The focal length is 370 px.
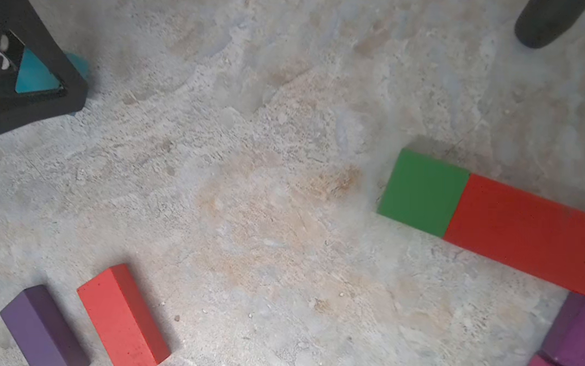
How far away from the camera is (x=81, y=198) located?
0.232 m

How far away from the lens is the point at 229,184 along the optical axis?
0.687 ft

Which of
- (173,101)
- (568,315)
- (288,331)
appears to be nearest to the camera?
(568,315)

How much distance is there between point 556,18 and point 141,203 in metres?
0.218

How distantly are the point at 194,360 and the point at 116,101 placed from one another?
6.10 inches

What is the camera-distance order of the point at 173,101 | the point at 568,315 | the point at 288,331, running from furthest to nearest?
the point at 173,101 → the point at 288,331 → the point at 568,315

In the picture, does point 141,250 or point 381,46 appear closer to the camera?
point 381,46

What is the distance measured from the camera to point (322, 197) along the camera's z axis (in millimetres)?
197

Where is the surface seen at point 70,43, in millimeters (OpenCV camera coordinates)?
(-139, -80, 236)

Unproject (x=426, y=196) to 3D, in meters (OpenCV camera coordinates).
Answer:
(0.060, 0.007, 0.171)

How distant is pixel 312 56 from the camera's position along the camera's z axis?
0.661ft

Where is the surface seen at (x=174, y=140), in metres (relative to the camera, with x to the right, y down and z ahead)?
(-0.070, -0.022, 0.218)

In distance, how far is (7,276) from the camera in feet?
0.801

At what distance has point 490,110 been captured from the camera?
0.182 m

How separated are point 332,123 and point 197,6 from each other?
9.8 cm

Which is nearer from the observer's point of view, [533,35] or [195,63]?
[533,35]

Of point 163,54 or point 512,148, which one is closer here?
point 512,148

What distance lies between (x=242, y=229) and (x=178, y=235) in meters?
0.041

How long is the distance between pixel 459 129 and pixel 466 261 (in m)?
0.059

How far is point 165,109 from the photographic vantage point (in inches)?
8.65

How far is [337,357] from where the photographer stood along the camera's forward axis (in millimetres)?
192

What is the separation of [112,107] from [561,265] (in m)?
0.247

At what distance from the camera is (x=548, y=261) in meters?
0.160
